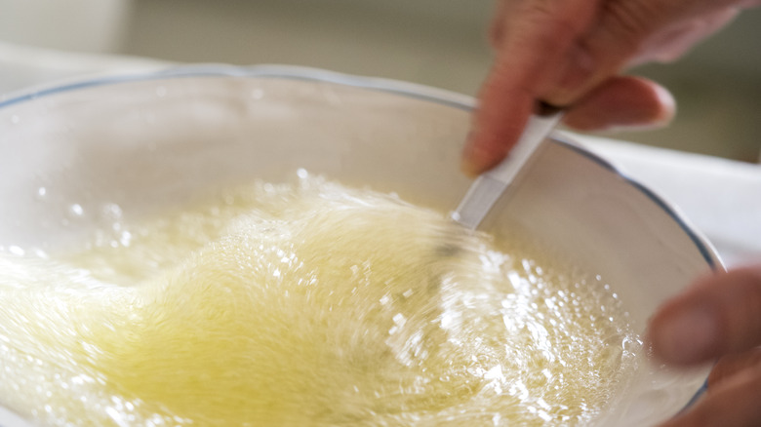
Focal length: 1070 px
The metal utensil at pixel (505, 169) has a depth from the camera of 42 centimeters.
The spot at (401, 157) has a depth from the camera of 48 centimeters.
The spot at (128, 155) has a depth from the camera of 46 centimeters.
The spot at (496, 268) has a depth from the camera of 43 centimeters.
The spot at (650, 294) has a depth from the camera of 40 centimeters.
